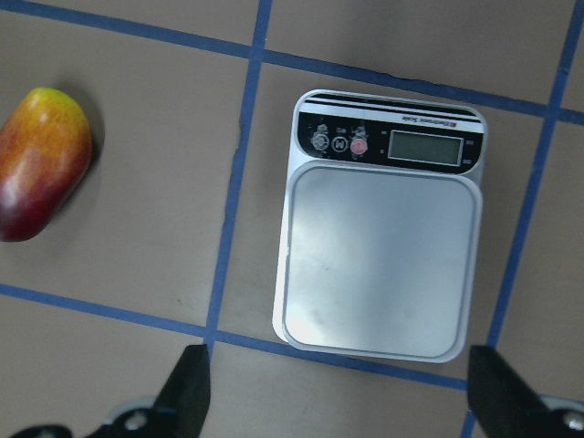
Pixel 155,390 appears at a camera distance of 378 mm.
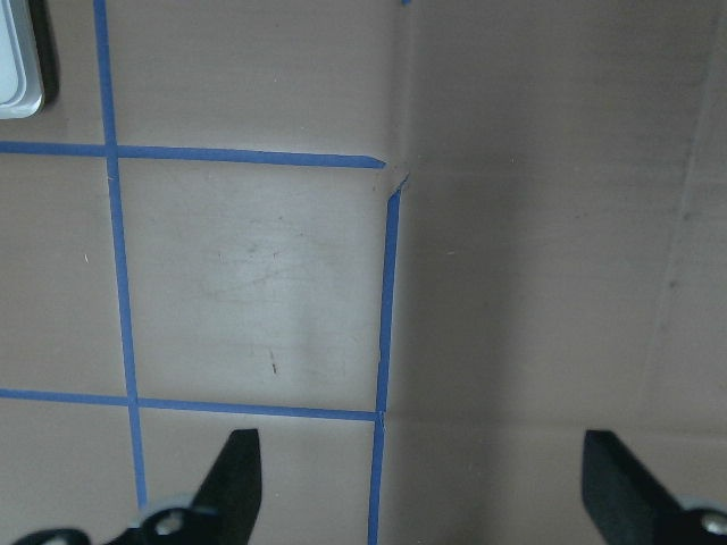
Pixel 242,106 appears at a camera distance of 429 mm.
